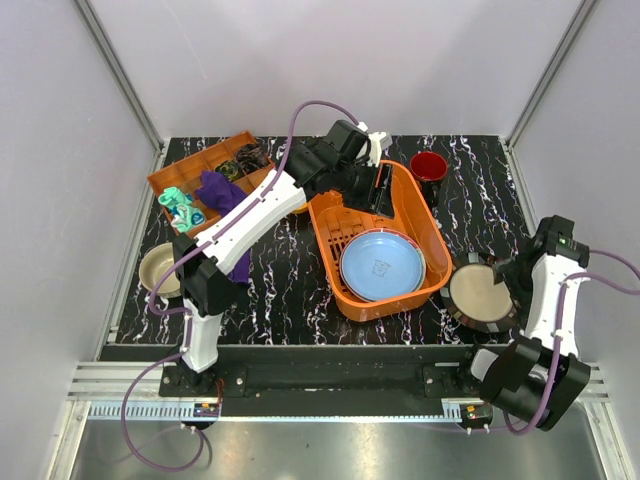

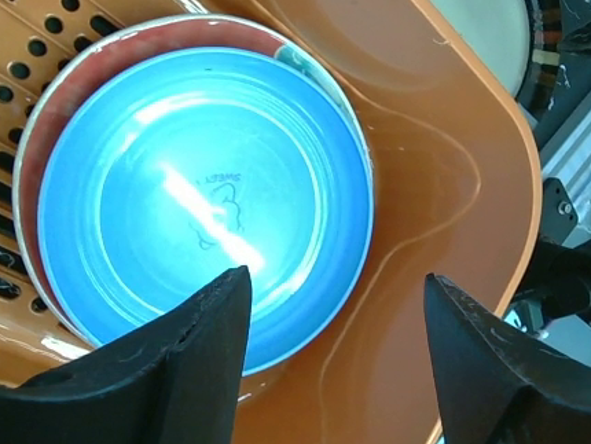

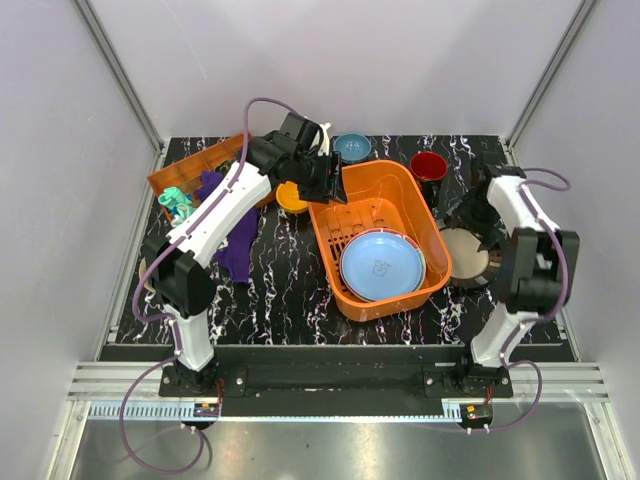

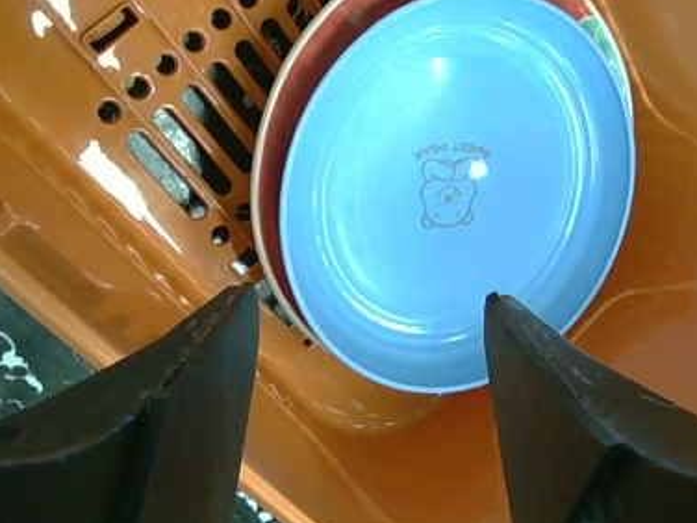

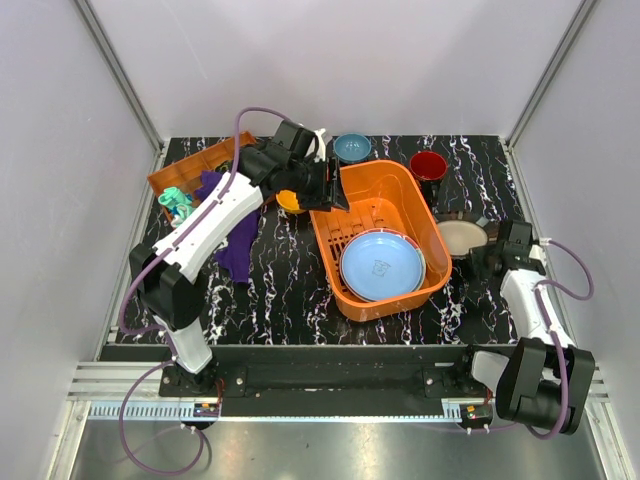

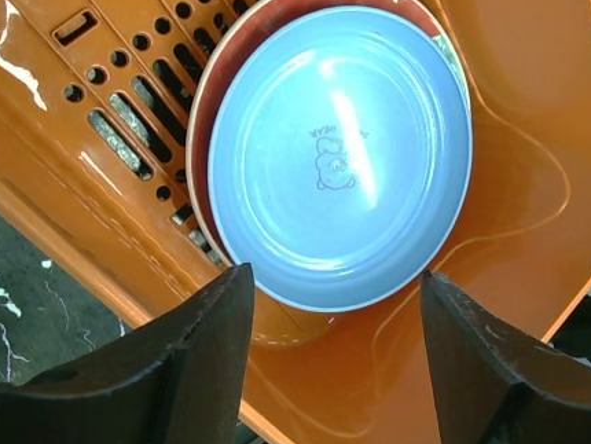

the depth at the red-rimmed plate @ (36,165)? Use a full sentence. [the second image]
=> Along the camera's viewing axis, the red-rimmed plate @ (36,165) is 10.9 inches out.
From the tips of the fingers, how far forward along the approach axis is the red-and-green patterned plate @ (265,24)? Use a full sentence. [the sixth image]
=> In the gripper's forward direction, the gap from the tips to the red-and-green patterned plate @ (265,24) measures 7.9 inches.
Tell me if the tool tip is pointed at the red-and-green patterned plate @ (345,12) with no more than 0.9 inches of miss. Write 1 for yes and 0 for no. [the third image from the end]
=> 0
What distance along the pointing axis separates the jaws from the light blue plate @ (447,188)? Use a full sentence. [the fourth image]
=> Along the gripper's pointing direction, the light blue plate @ (447,188) lies ahead of the fingertips by 6.6 inches.
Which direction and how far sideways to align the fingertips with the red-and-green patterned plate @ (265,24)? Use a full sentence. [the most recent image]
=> In the left-right direction, the red-and-green patterned plate @ (265,24) is displaced from the claw by 1.8 inches to the left.
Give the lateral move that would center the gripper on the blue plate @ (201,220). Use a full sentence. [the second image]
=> In the left-right direction, the blue plate @ (201,220) is displaced from the claw by 3.5 inches to the left.
